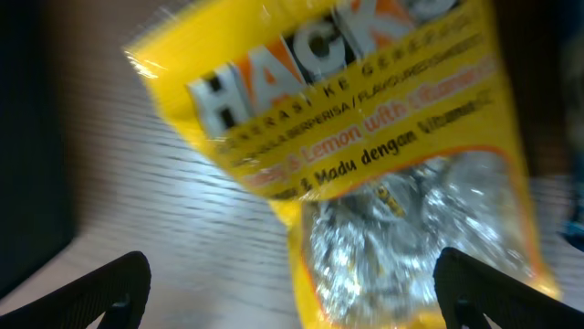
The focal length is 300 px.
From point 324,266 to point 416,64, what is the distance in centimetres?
8.1

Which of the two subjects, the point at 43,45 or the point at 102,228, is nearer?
the point at 43,45

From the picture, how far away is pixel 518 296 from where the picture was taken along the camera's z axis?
0.063 meters

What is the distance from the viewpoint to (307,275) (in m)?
0.123

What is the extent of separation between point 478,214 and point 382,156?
4.4 centimetres

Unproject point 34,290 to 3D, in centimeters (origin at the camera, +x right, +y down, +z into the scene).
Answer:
(-17.5, 8.7, 20.1)

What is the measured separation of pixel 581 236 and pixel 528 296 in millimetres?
67

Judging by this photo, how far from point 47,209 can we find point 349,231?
0.495 feet

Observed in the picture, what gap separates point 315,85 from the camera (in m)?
0.092

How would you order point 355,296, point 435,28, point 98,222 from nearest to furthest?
point 435,28
point 355,296
point 98,222

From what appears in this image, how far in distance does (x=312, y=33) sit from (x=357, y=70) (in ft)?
0.059

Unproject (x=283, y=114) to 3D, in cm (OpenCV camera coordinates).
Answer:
(-0.2, -1.5, 9.4)

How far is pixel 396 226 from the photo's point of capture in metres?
0.109

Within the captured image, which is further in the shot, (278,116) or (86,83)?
(86,83)

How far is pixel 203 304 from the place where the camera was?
0.181 metres

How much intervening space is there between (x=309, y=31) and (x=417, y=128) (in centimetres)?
4.5

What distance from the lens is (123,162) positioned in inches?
5.85

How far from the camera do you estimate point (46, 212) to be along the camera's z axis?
0.488 ft

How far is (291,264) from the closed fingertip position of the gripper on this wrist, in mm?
32

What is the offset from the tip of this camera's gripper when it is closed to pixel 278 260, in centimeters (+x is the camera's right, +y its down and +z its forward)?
(-0.5, 1.7, 6.3)

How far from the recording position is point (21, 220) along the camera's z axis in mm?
136

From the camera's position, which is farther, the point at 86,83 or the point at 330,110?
the point at 86,83

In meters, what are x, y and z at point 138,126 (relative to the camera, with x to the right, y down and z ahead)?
(-0.071, -0.017, 0.139)

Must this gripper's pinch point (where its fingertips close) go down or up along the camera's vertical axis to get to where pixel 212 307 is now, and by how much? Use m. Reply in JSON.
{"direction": "down", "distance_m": 0.054}

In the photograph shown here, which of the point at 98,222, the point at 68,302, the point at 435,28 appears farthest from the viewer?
the point at 98,222

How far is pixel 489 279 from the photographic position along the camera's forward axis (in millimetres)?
71

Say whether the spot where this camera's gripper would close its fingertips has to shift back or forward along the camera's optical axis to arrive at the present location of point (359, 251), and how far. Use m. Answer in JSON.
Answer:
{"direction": "forward", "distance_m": 0.019}
